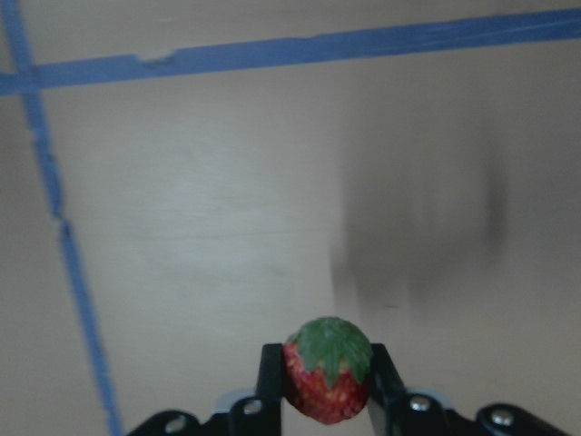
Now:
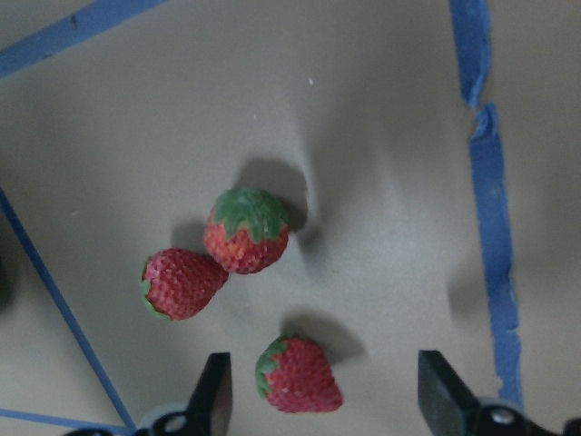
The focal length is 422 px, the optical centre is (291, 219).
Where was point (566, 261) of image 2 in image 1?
[119, 331]
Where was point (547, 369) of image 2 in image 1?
[123, 407]
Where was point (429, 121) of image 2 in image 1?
[33, 230]
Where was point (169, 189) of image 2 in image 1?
out of view
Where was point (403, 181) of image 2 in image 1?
[22, 266]
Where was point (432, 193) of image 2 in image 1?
[40, 277]
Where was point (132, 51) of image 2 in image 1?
out of view
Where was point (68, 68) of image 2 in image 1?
out of view
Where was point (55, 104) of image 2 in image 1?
out of view
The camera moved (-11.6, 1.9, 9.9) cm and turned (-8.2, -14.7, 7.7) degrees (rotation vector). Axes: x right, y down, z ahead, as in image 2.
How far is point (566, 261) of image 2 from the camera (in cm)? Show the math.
Same point in image 1: (119, 331)
Lens distortion: small
Without the rotation = (119, 331) rotated by (8.2, 14.7, -7.7) degrees = (249, 276)
Parallax in x = 249 - 566 = -317 px
Pixels from centre = 249 - 291 = -42 px
Depth = (focal length × move right - pixels from centre × move ahead) / parallax = (422 × (-11.6) - (-42) × 9.9) / (-317) = (-4895.2 - (-415.8)) / (-317) = -4479.4 / (-317) = 14.1 cm
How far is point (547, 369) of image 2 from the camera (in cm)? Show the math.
Same point in image 1: (123, 407)
Lens distortion: small
Without the rotation = (123, 407) rotated by (8.2, 14.7, -7.7) degrees = (264, 342)
Parallax in x = 264 - 547 = -283 px
Pixels from centre = 264 - 291 = -27 px
Depth = (focal length × move right - pixels from centre × move ahead) / parallax = (422 × (-11.6) - (-27) × 9.9) / (-283) = (-4895.2 - (-267.3)) / (-283) = -4627.9 / (-283) = 16.4 cm
